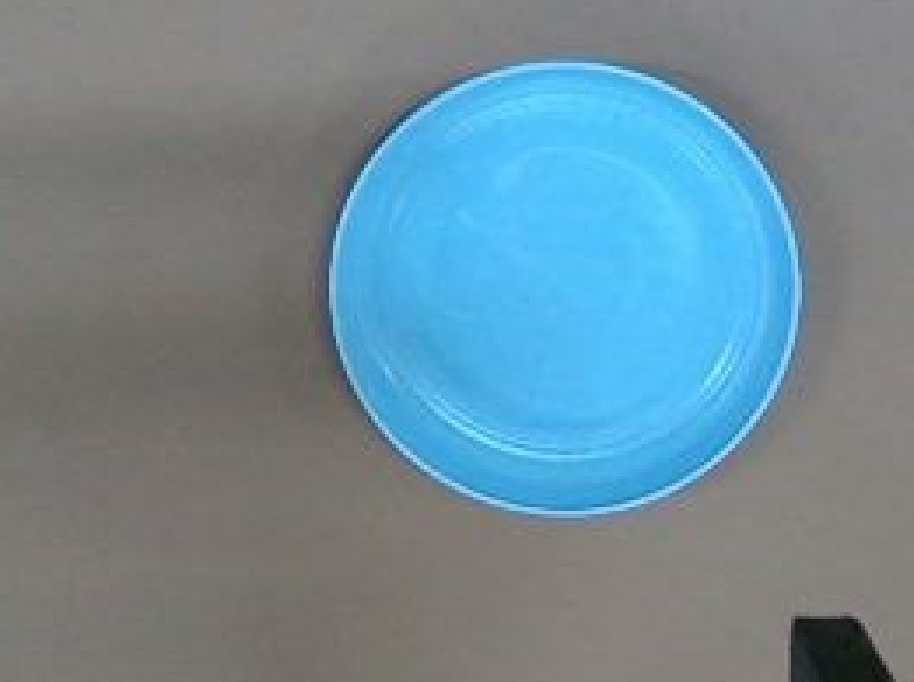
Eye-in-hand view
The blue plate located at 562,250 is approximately 199 mm in width.
